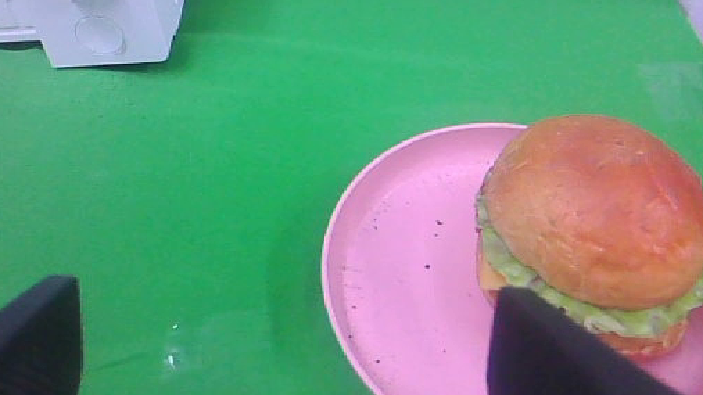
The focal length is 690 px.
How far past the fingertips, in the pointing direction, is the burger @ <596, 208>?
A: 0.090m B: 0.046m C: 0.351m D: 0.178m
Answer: D
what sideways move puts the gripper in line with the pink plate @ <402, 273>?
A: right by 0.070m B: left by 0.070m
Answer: A
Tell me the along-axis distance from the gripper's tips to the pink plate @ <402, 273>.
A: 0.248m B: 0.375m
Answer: A
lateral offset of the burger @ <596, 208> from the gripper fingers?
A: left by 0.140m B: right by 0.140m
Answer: B
